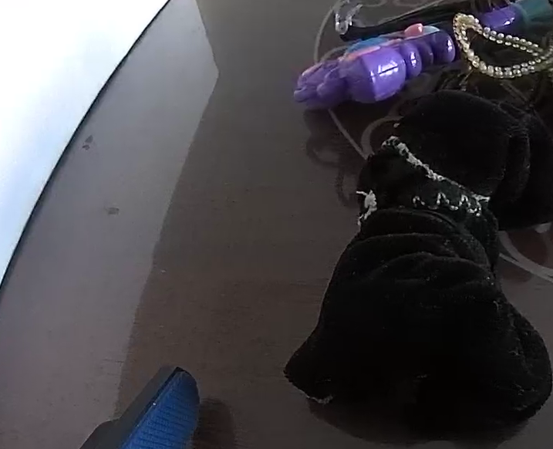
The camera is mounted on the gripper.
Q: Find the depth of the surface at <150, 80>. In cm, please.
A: About 24.2 centimeters from the camera.
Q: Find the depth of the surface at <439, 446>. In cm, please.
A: About 10.2 centimeters from the camera.
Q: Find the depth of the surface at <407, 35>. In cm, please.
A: About 15.8 centimeters from the camera.
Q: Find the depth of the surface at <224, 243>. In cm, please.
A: About 15.9 centimeters from the camera.
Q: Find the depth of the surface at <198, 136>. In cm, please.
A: About 20.0 centimeters from the camera.
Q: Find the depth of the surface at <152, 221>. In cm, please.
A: About 17.5 centimeters from the camera.
